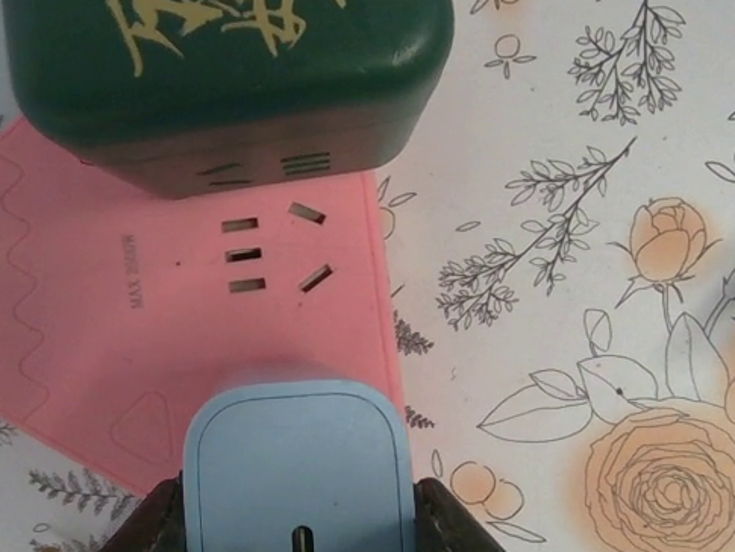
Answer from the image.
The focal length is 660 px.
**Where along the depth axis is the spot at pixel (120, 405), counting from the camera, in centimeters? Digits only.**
11.6

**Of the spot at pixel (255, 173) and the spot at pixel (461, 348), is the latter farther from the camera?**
yes

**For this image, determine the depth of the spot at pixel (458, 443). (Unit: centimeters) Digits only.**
16.3

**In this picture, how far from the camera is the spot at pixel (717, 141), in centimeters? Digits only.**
15.6

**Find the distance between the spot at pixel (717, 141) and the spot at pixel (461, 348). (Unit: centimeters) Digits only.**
7.3

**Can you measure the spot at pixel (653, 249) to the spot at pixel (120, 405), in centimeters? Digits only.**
12.1

